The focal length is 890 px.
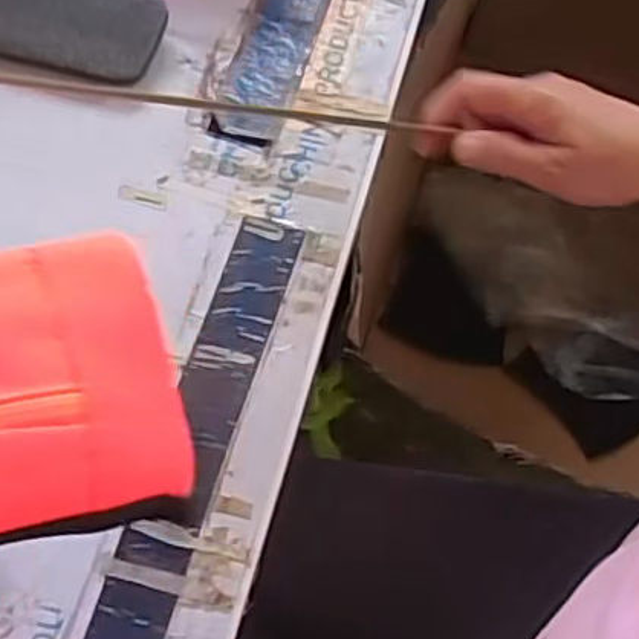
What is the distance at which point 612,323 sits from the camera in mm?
1237

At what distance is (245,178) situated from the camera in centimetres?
55.9

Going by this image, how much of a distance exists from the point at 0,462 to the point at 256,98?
0.34 meters

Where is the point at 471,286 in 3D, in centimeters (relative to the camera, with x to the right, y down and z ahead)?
(22.3, -4.8, 129.6)

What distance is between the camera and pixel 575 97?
1.516ft

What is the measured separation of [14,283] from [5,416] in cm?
5.2

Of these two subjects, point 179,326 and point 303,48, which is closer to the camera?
point 179,326

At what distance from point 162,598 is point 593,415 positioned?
901 mm

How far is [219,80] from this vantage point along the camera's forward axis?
580mm

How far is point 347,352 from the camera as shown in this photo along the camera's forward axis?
2.565 ft

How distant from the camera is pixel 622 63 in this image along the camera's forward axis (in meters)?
1.05

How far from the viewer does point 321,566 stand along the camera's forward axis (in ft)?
1.80

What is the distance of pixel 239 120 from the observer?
572 millimetres

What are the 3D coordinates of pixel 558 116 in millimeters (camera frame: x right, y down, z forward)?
(122, -103, 451)

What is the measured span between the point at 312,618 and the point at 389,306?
0.79m

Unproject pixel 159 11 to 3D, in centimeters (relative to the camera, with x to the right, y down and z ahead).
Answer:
(-10.2, -19.7, 57.6)

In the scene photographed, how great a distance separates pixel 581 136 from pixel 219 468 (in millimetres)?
260

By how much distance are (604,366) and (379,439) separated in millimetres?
470

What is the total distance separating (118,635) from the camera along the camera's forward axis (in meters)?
0.46
